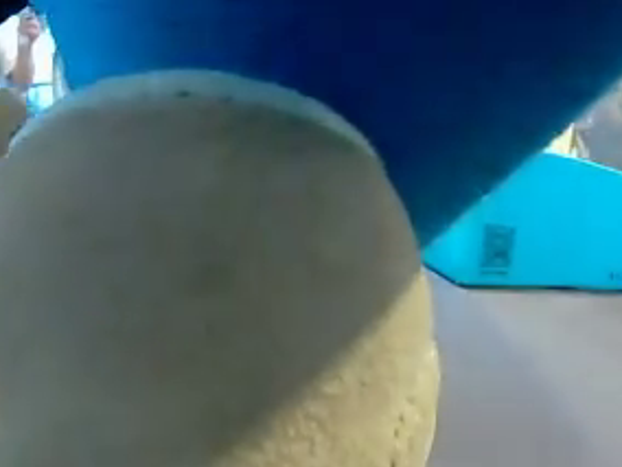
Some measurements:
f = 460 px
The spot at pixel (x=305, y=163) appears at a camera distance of 5.5 centimetres.
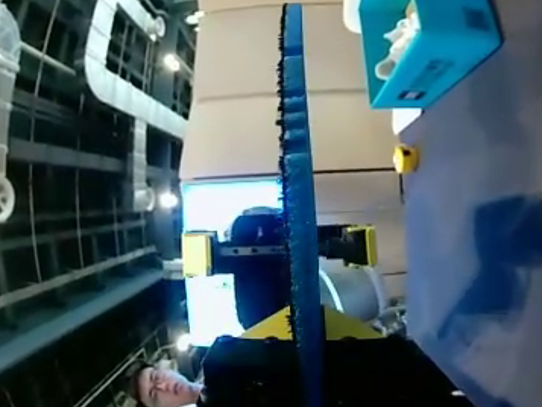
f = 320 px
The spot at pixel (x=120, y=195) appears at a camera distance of 624.6 centimetres.
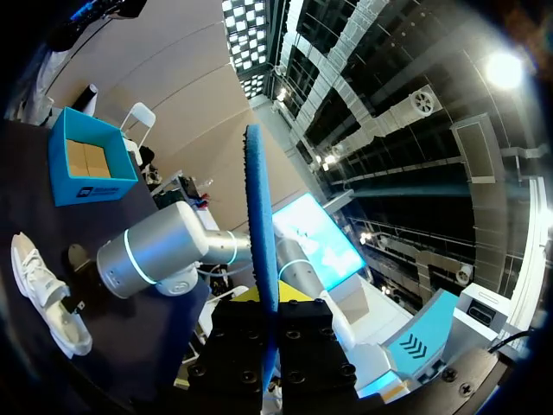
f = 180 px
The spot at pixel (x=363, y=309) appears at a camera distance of 230.9 centimetres.
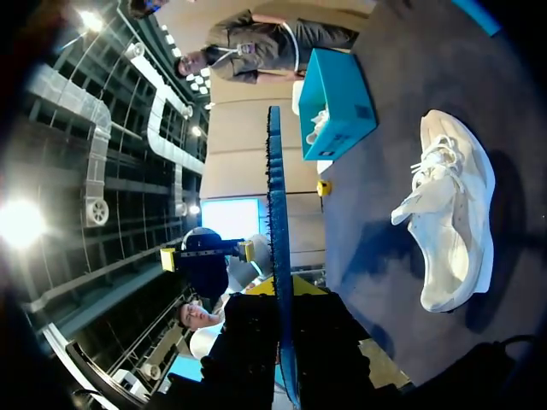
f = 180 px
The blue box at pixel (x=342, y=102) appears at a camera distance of 39.0 centimetres.
